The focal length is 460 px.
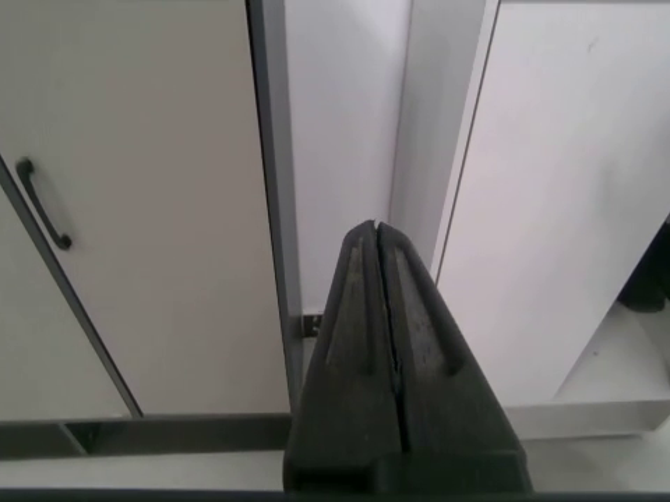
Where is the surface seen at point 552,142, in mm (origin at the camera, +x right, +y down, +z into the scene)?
(164, -82, 343)

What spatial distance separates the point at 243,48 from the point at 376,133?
0.311m

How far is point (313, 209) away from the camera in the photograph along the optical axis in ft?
2.146

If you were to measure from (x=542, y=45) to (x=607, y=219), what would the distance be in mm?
180

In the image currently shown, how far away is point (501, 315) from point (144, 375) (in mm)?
403

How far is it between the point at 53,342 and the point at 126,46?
1.089 feet

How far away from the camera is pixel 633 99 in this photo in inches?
12.72

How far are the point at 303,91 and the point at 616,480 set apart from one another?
70.3 cm

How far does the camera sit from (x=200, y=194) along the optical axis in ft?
1.170

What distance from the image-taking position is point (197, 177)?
0.347 meters

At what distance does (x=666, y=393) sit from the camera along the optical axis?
62.3 centimetres

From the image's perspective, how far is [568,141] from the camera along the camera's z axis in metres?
0.343

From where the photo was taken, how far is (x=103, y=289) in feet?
1.377

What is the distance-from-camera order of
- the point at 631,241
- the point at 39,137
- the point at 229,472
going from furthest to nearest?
the point at 229,472
the point at 631,241
the point at 39,137

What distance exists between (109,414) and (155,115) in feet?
1.416

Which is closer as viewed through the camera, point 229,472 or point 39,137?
point 39,137

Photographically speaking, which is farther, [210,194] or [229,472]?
[229,472]

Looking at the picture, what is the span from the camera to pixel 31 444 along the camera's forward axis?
64.3 centimetres

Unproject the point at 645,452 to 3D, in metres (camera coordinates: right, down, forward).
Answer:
(0.476, 0.309, 0.682)

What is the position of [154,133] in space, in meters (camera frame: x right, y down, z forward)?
(-0.127, -0.083, 0.321)

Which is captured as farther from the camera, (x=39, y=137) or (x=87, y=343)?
(x=87, y=343)

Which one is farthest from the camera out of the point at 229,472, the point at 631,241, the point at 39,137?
the point at 229,472

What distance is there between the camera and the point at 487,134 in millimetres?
339
